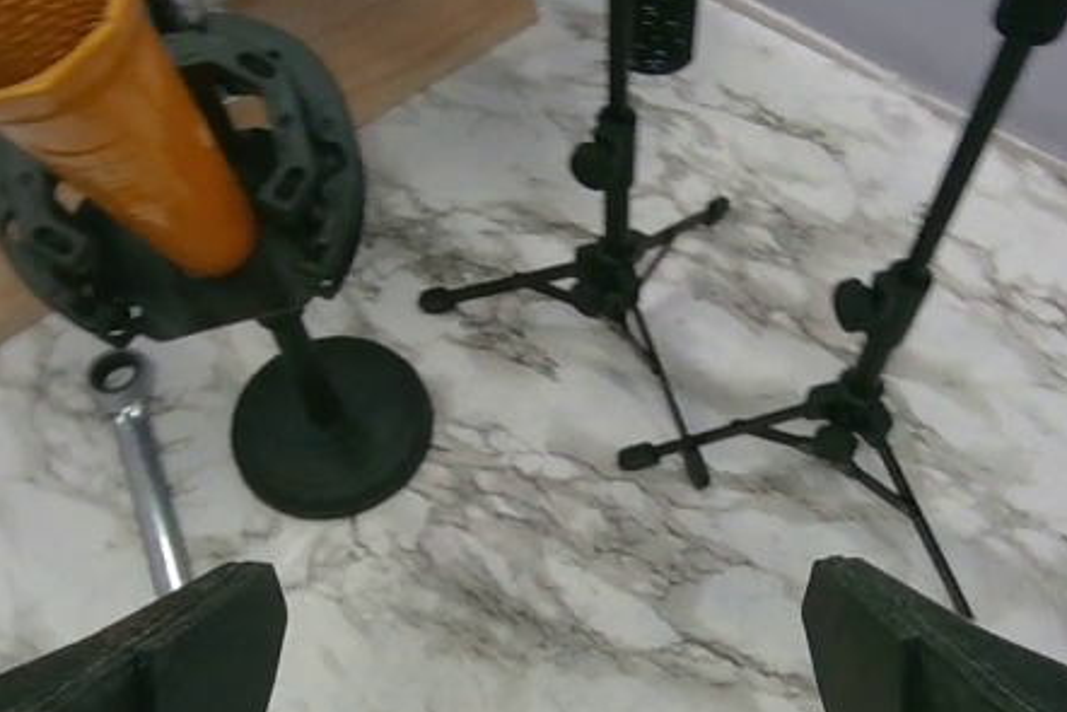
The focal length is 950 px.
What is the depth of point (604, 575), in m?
0.481
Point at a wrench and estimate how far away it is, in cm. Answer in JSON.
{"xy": [121, 372], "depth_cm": 54.3}
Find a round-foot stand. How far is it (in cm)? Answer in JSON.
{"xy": [336, 416], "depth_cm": 50.5}
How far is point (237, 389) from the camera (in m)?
0.539
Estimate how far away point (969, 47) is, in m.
0.617
